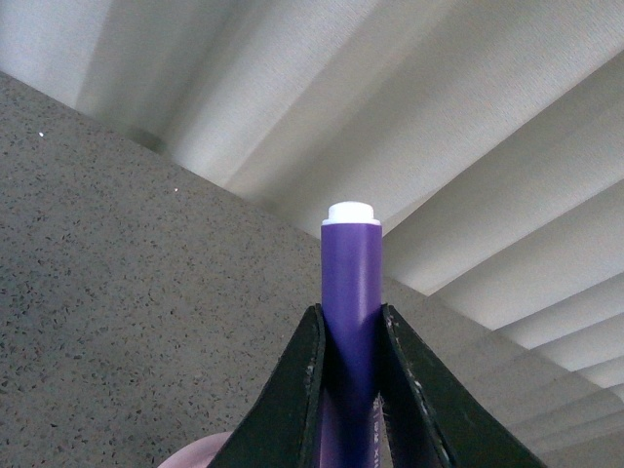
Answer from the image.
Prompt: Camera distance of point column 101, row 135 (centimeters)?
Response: 31.6 cm

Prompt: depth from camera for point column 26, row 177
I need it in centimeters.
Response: 25.0 cm

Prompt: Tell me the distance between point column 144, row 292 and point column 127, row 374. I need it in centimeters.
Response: 5.7 cm

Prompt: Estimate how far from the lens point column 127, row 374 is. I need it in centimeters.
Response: 21.9 cm

